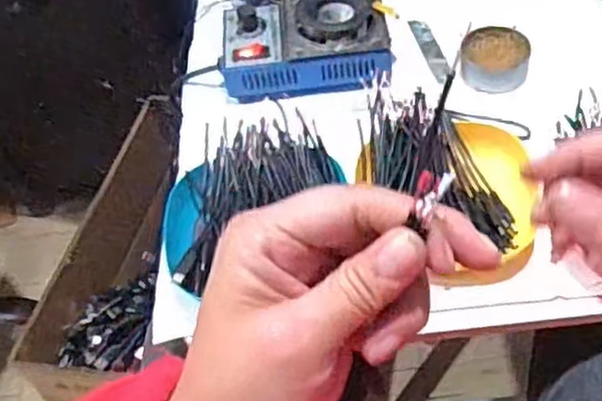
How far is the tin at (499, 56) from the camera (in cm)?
64.5
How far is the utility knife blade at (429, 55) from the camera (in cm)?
67.4
